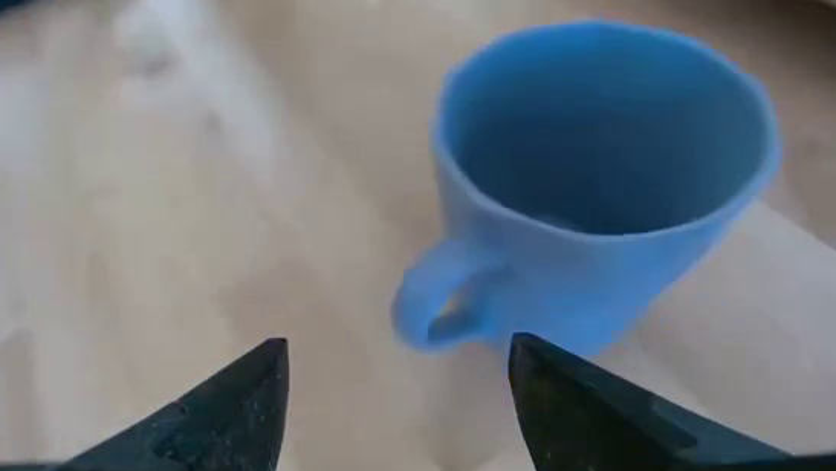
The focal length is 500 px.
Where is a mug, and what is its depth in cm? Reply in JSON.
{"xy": [607, 135], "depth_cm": 17.7}
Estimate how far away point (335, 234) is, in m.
0.249
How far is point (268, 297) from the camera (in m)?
0.235
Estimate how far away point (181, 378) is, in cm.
22.0
